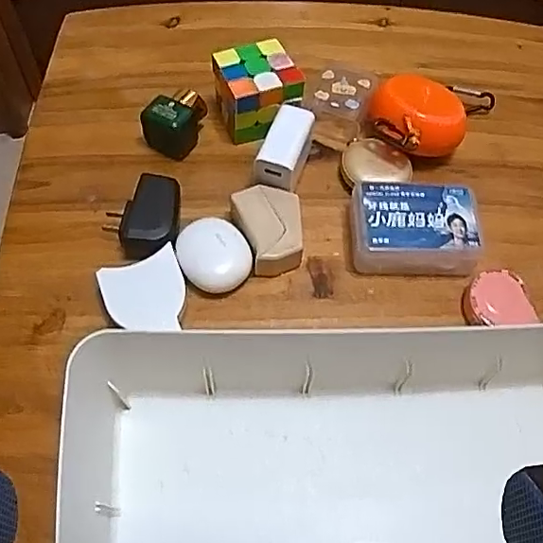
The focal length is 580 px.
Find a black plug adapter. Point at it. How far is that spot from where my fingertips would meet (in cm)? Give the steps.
Where the fingertips would meet: at (254, 457), depth ≈ 13.1 cm
Black plug adapter: at (149, 214), depth ≈ 37.7 cm
Forward = object depth - fingertip depth = 37.7 - 13.1 = 24.6 cm
Right of the fingertips ≈ -7.0 cm
Down from the fingertips ≈ -9.5 cm
Total distance = sqrt(forward^2 + right^2 + down^2) = sqrt(24.6^2 + (-7.0)^2 + (-9.5)^2) = 27.3 cm
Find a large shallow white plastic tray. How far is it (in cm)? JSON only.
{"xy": [352, 355], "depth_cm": 30.6}
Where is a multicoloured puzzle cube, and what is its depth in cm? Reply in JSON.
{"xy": [254, 86], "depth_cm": 38.9}
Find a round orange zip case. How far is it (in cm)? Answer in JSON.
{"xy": [416, 114], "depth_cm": 38.8}
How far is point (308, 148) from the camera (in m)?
0.415
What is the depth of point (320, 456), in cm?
33.5
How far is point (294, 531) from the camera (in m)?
0.316
